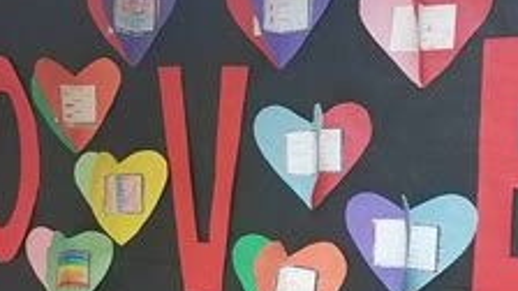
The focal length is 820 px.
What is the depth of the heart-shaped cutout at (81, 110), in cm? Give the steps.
Opposite edges: (77, 70), (77, 152)
Actual size ≈ 19.7 cm
Apparent size = 152 - 70 = 82 px
Distance from the camera = focal length * actual size / apparent size = 820 * 19.7 / 82 = 197.0 cm
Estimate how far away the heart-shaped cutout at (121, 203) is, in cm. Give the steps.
Opposite edges: (123, 157), (123, 245)
Actual size ≈ 20.7 cm
Apparent size = 245 - 157 = 88 px
Distance from the camera = focal length * actual size / apparent size = 820 * 20.7 / 88 = 192.9 cm
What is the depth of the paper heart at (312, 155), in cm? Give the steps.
Opposite edges: (253, 135), (372, 135)
Actual size ≈ 24.5 cm
Apparent size = 372 - 253 = 119 px
Distance from the camera = focal length * actual size / apparent size = 820 * 24.5 / 119 = 168.8 cm
